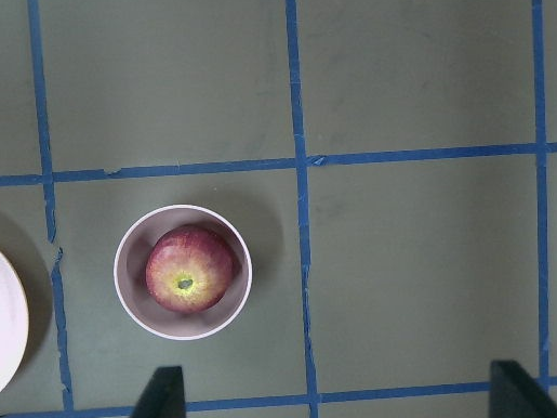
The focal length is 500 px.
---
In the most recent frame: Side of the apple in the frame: left.
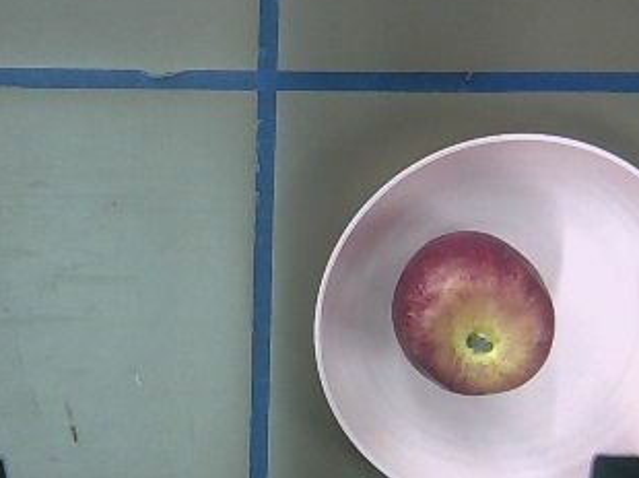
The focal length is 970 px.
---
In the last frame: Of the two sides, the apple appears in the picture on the right.
